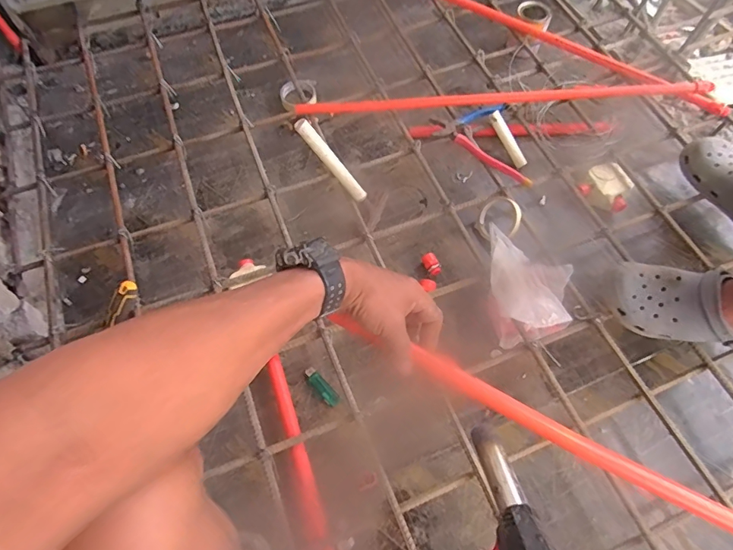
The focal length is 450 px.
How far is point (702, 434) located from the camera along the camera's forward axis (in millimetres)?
751

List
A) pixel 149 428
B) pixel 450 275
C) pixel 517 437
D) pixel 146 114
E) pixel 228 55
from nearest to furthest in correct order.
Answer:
pixel 149 428, pixel 517 437, pixel 450 275, pixel 146 114, pixel 228 55

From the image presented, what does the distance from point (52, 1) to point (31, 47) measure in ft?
0.42

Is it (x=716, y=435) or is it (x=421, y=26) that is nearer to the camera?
(x=716, y=435)

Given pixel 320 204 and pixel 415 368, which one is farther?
pixel 320 204

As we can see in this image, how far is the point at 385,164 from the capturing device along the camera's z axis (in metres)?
1.01

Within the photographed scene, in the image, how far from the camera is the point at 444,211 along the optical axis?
89.7 cm

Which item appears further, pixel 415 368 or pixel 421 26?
pixel 421 26

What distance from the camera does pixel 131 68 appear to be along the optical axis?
1.12 metres

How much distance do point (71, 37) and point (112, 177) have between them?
0.56 m

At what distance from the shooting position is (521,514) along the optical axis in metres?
0.31

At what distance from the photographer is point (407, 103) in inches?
38.35

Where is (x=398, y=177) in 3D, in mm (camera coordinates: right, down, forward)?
(71, -219, 1010)

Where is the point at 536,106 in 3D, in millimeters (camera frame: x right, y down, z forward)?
(380, -376, 1006)

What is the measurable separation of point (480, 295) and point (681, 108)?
0.74 metres

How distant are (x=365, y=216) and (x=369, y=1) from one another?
2.170ft

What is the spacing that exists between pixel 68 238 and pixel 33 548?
86.9 centimetres

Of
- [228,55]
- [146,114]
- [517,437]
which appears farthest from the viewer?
[228,55]

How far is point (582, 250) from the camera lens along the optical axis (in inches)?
36.75

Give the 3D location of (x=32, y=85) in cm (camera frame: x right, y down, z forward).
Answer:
(-78.3, -44.4, 105.3)

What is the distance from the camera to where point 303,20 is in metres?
1.21

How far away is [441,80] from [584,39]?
1.225ft

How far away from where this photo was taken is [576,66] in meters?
1.12
